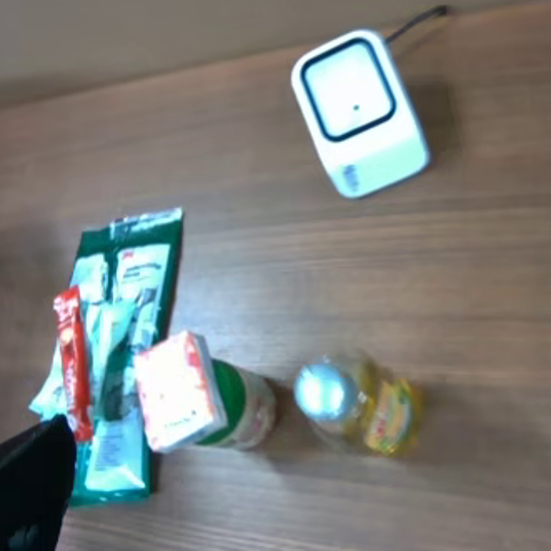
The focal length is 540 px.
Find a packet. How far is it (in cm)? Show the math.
Location: (124, 277)
Edge pixels: (95, 503), (131, 218)
Apparent size = √((131 − 95)² + (503 − 218)²) = 287 px
Real size ≈ 28.9 cm
Distance = focal length × real size / apparent size = 540 × 28.9 / 287 = 54.4 cm
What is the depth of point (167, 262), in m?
0.56
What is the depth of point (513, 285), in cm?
44.2
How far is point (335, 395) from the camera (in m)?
0.29
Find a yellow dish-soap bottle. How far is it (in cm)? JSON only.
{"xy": [360, 403], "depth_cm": 30.8}
